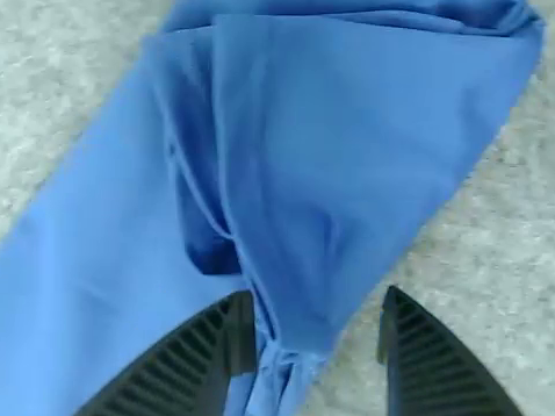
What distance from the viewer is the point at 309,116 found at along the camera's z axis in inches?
6.79

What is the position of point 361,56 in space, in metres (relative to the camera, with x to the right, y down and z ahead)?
(0.028, -0.051, 0.178)

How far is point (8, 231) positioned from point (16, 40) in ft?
0.24

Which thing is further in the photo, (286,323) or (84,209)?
(84,209)

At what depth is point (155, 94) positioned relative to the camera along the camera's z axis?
19.8 cm

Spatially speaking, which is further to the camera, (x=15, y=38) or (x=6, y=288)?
(x=6, y=288)

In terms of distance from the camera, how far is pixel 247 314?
12.5 centimetres

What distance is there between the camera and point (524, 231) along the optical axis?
198mm

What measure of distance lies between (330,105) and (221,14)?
5.1cm

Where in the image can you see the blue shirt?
(357, 136)

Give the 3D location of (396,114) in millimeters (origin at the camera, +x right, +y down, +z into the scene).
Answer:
(40, -31, 177)

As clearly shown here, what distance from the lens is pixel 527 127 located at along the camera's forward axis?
0.19 meters

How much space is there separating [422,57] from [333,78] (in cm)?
3.1

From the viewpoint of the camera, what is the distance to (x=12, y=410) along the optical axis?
0.23 m

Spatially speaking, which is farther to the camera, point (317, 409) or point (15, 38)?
point (317, 409)

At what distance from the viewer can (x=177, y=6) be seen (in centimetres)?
19.1

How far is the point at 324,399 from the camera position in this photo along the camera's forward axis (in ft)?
0.72

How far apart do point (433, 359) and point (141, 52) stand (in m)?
0.15
